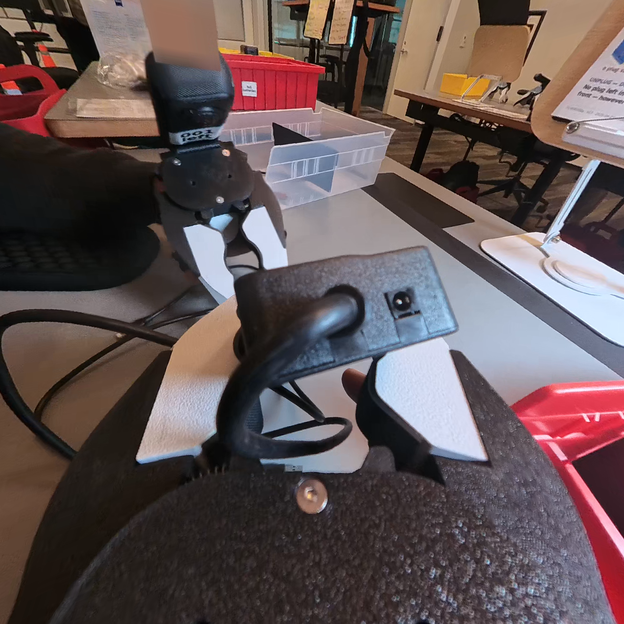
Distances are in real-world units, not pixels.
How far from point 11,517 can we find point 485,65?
8.066 ft

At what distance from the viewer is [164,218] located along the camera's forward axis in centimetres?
20.6

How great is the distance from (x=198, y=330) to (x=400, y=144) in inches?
176.33

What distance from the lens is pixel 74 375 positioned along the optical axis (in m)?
0.215

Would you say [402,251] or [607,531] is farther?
[607,531]

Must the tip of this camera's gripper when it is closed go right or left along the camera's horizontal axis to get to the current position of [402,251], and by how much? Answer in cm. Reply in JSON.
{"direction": "right", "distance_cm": 2.1}

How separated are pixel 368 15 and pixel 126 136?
3.156m

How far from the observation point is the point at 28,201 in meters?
0.265

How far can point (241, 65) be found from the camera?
26.13 inches

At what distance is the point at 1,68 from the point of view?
72.7 cm

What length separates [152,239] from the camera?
34.1cm

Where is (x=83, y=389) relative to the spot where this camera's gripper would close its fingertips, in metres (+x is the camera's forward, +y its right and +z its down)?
(0.068, -0.184, 0.071)

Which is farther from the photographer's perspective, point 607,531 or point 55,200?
point 55,200

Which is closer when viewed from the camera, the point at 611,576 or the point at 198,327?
the point at 198,327

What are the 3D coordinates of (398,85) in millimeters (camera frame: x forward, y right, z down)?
(4743, 1575, -4101)

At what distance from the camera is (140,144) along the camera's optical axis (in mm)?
646

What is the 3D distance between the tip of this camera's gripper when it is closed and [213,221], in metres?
0.143

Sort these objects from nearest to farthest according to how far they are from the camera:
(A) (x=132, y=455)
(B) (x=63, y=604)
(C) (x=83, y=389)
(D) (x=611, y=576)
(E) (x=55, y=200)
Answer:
1. (B) (x=63, y=604)
2. (A) (x=132, y=455)
3. (D) (x=611, y=576)
4. (C) (x=83, y=389)
5. (E) (x=55, y=200)

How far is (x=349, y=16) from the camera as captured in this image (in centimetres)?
201.4

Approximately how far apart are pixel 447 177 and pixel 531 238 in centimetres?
187.6

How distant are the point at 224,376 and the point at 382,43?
672.0 centimetres

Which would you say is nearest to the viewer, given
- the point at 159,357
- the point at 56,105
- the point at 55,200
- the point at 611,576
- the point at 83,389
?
the point at 159,357

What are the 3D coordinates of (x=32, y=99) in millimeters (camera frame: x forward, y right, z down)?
(757, -808, -613)

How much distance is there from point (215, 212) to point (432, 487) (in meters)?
0.236

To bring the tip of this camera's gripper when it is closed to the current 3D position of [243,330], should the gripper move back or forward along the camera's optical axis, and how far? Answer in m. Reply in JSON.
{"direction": "back", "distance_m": 0.092}

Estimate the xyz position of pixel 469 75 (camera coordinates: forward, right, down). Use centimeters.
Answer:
(168.7, 101.3, -152.2)

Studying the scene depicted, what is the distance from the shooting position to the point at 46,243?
1.012ft
